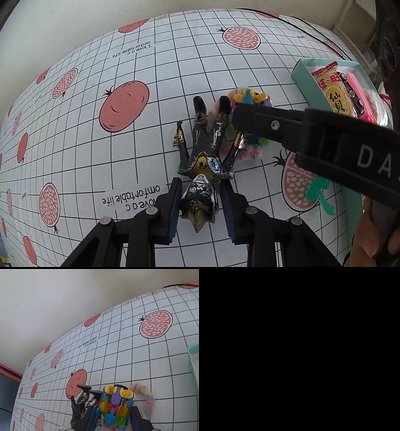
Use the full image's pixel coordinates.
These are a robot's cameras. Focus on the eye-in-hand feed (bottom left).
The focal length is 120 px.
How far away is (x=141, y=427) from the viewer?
72 mm

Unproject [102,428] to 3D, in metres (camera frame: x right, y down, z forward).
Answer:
(0.002, 0.112, 0.147)

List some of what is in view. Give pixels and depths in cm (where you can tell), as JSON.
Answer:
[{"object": "pastel fluffy ring", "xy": [148, 400]}, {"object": "colourful block toy", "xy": [115, 406], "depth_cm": 10.5}, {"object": "teal box", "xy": [195, 376], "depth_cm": 8.2}]

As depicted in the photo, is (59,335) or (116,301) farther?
(59,335)

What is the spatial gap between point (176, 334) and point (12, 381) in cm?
176.9

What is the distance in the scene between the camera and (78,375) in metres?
0.255

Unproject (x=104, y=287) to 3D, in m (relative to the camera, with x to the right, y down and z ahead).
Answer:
(0.012, -0.208, 0.357)

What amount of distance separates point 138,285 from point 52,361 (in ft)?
1.252

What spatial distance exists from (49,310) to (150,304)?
16.04 inches

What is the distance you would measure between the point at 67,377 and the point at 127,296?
30.7 centimetres

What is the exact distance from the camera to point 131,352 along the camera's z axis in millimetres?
193

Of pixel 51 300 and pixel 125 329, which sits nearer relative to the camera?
pixel 125 329

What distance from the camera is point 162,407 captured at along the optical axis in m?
0.113

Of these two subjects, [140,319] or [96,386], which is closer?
[96,386]

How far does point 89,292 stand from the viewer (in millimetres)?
385

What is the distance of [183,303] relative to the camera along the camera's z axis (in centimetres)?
17.6

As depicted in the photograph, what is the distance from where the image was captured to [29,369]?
2.173ft

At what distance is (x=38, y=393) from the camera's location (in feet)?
1.227
